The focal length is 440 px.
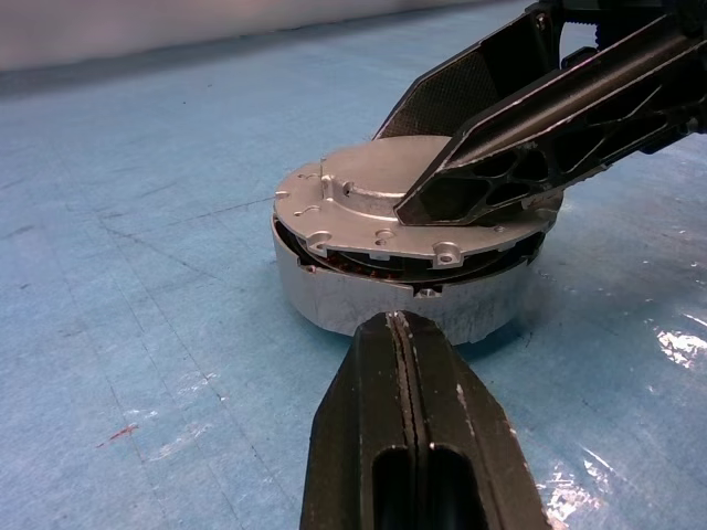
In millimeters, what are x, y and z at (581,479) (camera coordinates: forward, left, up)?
(107, -56, -53)

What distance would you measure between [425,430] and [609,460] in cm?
7.6

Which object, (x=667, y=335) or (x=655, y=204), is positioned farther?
(x=655, y=204)

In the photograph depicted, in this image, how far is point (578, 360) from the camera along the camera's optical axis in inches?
5.33

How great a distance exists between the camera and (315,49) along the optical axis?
0.506 metres

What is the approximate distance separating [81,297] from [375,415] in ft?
0.510

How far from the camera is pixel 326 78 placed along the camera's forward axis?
405 millimetres

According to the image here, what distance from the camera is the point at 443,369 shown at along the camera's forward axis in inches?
2.89

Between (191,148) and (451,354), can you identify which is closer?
(451,354)

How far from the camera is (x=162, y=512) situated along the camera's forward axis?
0.105m

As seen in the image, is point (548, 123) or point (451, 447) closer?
point (451, 447)

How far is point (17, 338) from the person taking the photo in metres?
0.155

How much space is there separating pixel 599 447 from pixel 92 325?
0.170 m

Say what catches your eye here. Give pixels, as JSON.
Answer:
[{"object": "motor housing", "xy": [388, 305]}]

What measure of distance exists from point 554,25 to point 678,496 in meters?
0.141

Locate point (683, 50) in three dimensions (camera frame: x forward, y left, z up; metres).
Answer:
(0.090, -0.069, 0.046)

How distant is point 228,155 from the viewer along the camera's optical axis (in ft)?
0.910

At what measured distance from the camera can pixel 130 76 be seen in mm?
439
